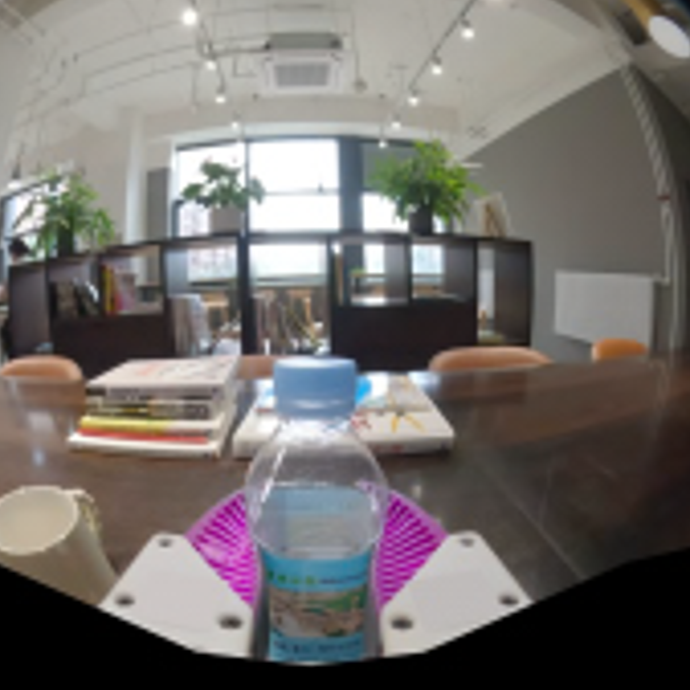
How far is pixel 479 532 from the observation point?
0.282 m

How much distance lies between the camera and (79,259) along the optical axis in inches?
57.04

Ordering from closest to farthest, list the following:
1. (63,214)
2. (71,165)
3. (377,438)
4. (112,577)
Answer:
(112,577), (377,438), (63,214), (71,165)

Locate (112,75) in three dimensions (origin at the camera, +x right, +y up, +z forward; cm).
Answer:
(-315.8, 385.5, 303.0)

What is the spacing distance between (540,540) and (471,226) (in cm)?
511.0

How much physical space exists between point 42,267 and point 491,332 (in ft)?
9.145

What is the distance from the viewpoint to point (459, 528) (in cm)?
29.3

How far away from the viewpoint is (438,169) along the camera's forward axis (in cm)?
166.9

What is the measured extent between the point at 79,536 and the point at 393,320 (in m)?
1.600

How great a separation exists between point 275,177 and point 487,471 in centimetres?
645.5

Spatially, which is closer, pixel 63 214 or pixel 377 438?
pixel 377 438

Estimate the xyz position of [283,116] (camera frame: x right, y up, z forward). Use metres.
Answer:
(-0.953, 3.897, 5.115)

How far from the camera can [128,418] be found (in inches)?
17.63

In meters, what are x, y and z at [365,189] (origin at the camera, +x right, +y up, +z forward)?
(0.419, 2.835, 6.123)

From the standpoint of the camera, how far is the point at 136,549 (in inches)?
9.38

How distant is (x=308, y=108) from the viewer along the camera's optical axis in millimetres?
5140

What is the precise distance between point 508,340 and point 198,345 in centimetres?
169.0

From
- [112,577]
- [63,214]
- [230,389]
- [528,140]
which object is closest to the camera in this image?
[112,577]

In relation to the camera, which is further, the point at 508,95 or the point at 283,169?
the point at 283,169

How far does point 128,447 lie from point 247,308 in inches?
46.34

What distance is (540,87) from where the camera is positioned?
10.350ft

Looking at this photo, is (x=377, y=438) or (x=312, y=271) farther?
(x=312, y=271)

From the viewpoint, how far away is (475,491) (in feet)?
1.153
